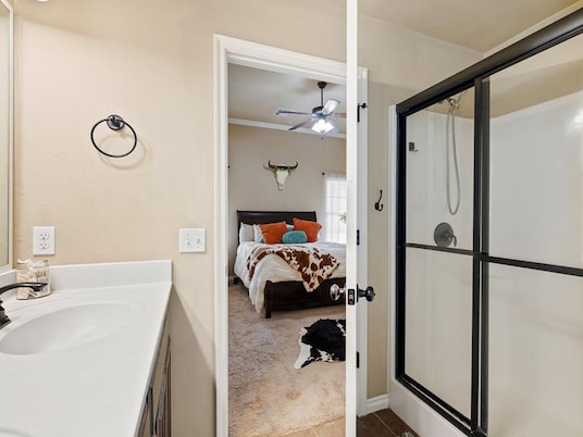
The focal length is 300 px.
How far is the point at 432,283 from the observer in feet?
6.42

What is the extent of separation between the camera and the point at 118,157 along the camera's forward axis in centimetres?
148

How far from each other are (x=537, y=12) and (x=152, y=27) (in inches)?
89.4

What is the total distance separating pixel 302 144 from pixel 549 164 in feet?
15.2

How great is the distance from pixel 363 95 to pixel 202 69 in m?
0.93

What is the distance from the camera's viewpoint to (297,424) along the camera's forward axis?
71.4 inches

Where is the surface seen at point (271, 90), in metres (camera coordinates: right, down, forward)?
(-0.24, -1.61, 3.81)

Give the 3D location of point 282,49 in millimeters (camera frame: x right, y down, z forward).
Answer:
(-46, -950, 1692)

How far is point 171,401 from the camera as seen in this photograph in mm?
1528

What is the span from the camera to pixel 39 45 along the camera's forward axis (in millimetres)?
1395

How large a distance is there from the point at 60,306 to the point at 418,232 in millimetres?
1882

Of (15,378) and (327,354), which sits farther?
(327,354)

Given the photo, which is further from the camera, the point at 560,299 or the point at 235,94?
the point at 235,94

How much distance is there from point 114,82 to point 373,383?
221cm

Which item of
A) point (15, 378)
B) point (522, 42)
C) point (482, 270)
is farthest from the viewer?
point (482, 270)

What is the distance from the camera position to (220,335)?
1598mm

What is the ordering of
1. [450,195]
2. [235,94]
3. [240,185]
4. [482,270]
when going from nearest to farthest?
[482,270], [450,195], [235,94], [240,185]

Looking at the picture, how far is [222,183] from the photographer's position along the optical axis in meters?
1.60

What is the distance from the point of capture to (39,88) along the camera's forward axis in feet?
4.58

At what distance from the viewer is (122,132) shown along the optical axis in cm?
149

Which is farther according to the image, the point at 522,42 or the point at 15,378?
the point at 522,42

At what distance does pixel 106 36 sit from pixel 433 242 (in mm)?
2113

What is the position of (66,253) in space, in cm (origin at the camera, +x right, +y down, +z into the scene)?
(-100, 16, 143)
